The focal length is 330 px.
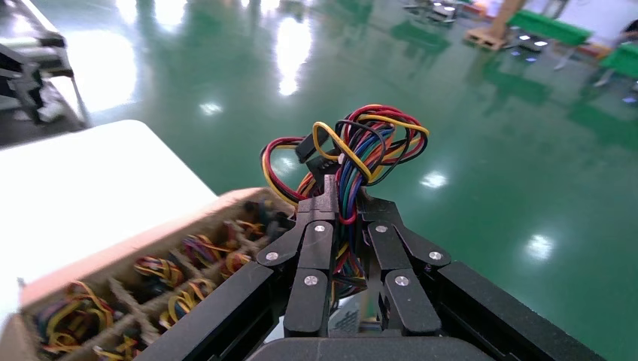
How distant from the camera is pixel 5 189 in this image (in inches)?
31.39

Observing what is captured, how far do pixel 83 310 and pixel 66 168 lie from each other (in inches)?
25.61

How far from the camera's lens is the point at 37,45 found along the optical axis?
1.075 metres

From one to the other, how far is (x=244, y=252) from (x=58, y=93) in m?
1.537

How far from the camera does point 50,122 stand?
1368 mm

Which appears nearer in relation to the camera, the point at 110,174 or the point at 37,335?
the point at 37,335

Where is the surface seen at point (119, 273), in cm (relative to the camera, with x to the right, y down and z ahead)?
(-27.7, 12.3, 44.7)

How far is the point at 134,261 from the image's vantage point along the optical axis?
0.455 metres

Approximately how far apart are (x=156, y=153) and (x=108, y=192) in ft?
0.631

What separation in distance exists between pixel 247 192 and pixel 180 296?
228 mm

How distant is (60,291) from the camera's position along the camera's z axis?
404mm

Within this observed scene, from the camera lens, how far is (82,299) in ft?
1.331

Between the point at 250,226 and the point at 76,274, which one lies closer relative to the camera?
the point at 76,274

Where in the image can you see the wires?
(353,147)

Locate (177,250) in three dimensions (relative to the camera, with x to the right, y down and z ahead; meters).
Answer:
(-0.218, 0.100, 0.498)

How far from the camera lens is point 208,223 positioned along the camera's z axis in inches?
21.00

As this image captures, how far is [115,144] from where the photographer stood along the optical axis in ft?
3.225

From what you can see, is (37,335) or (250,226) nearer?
(37,335)
